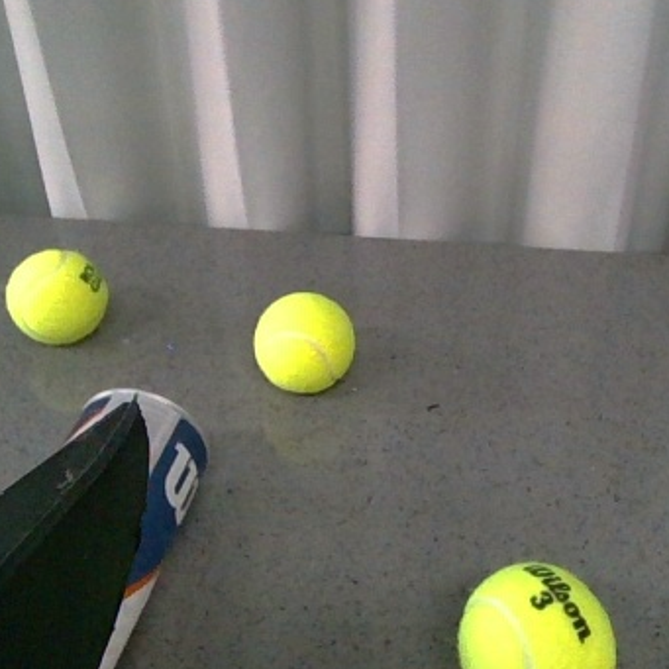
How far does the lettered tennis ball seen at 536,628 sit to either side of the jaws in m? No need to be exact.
right by 0.05
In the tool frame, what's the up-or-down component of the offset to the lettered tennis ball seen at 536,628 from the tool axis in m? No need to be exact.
down by 0.22
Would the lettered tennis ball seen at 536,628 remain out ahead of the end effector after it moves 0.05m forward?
yes
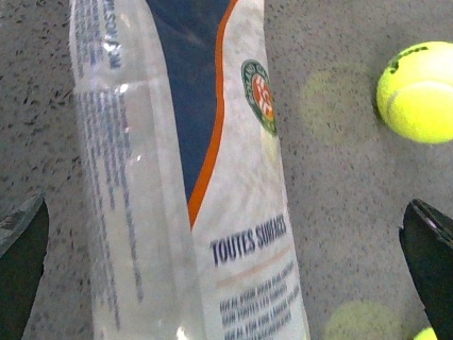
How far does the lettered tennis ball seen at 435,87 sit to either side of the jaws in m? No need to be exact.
right by 0.14
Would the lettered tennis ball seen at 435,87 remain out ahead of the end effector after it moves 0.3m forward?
no
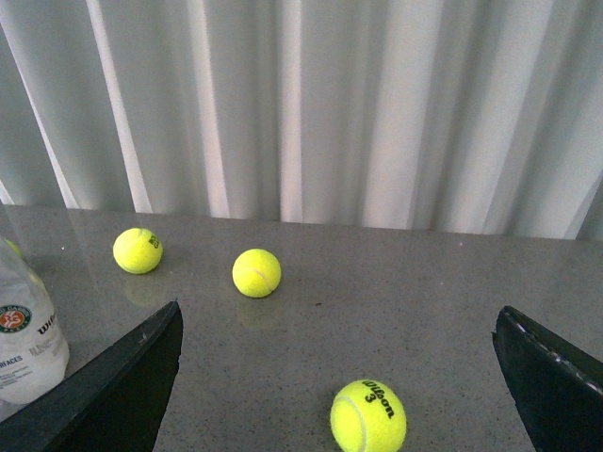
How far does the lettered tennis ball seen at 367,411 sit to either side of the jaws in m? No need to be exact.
right by 0.05
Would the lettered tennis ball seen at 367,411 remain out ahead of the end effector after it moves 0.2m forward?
no
